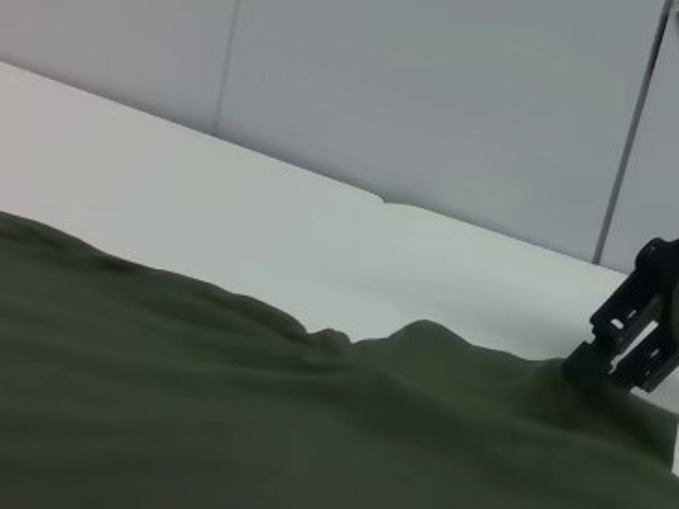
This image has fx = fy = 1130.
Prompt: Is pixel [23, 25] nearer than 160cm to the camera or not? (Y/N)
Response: Y.

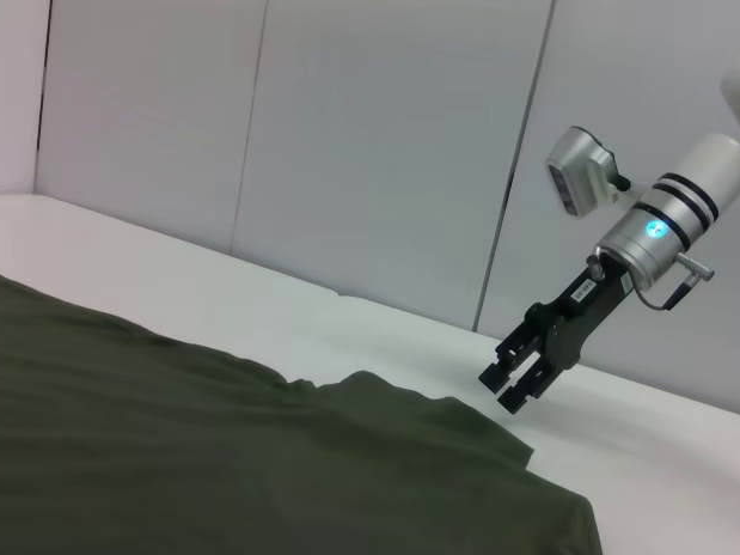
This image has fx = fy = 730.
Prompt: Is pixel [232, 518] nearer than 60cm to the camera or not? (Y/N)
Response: Y.

